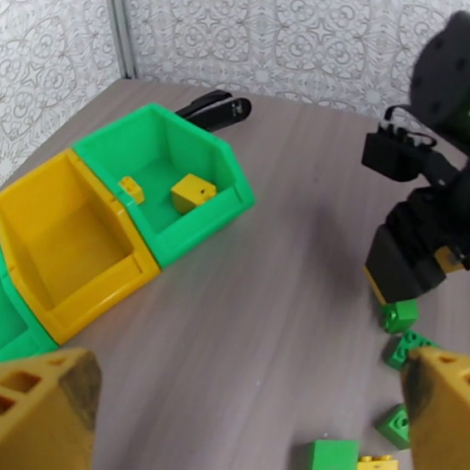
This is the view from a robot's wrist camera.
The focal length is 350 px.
Along the approach axis only, how far from the fingertips to the green bin @ 152,146? [cm] About 36.6 cm along the axis.
How far does the hand have to reach forward to get level with the yellow lego @ 191,192? [cm] Looks like 27.0 cm.
How far off are the gripper fingertips from the yellow-orange bin @ 76,253? [cm] Roughly 31.9 cm.
In which direction and by how much should the end effector translate sideways to align with the yellow lego @ 191,192? [cm] Something like 5.5 cm left.
Relative to my fingertips, how far to the side is the green bin @ 152,146? [cm] Around 11.8 cm left.
